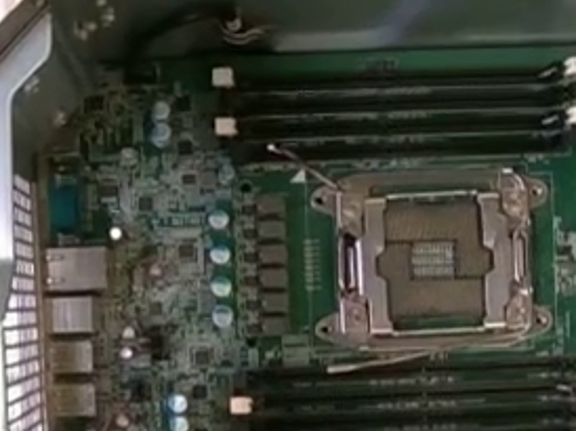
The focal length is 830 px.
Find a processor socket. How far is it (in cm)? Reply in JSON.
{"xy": [434, 242], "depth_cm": 35.4}
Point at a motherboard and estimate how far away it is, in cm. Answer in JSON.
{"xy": [406, 316], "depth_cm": 35.4}
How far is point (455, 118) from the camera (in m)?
0.35
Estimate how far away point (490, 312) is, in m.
0.35
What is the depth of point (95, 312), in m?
0.34
